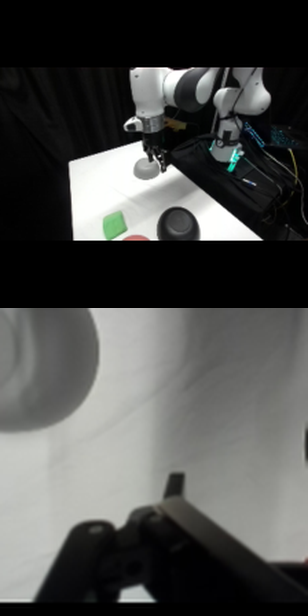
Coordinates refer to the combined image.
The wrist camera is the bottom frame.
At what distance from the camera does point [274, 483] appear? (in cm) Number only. 34.9
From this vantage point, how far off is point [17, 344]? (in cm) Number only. 27.5
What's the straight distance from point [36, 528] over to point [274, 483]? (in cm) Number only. 27.2
